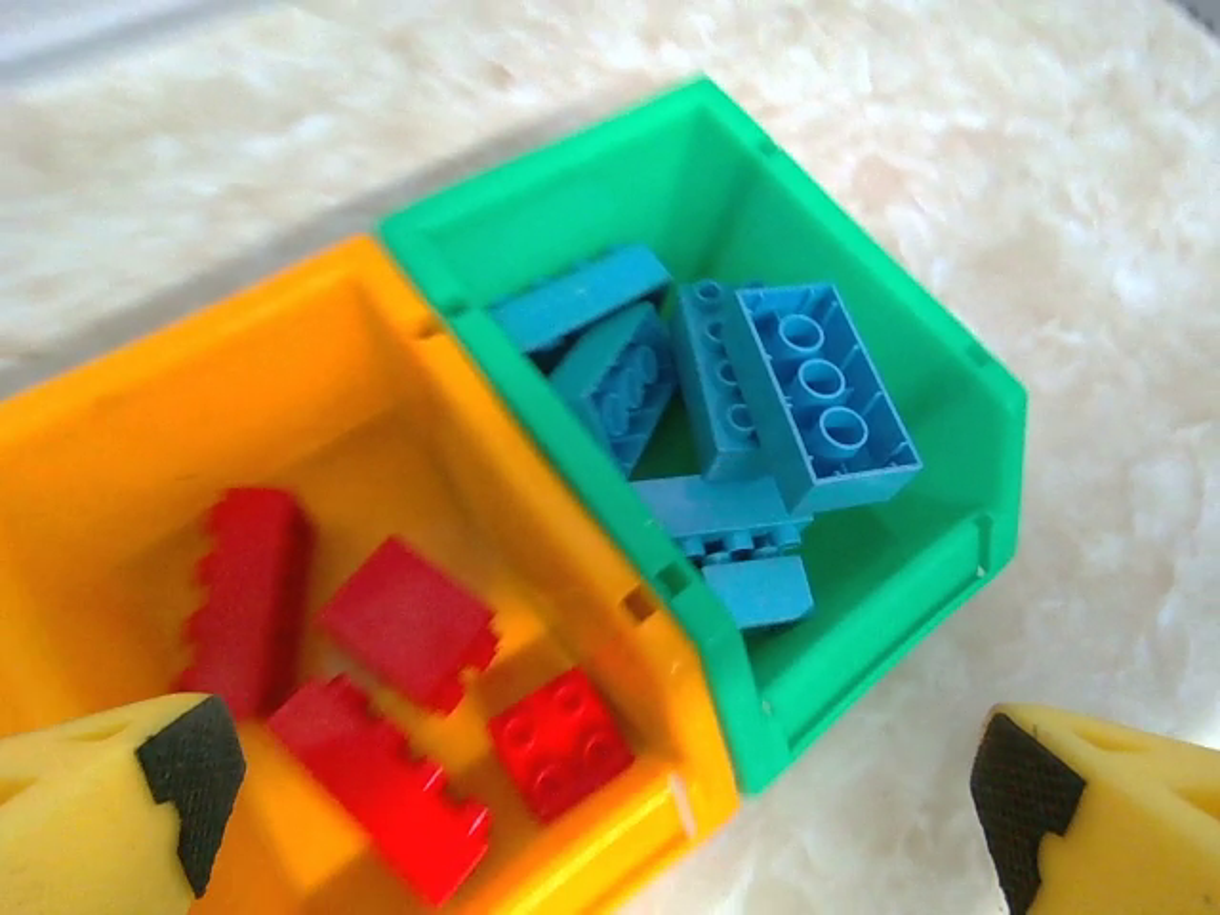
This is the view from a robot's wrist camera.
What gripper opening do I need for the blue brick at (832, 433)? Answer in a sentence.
The span of the blue brick at (832, 433) from edge to edge is 3.4 cm.
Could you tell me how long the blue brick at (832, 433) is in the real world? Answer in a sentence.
Measured along its longest side, the blue brick at (832, 433) is about 6.7 cm.
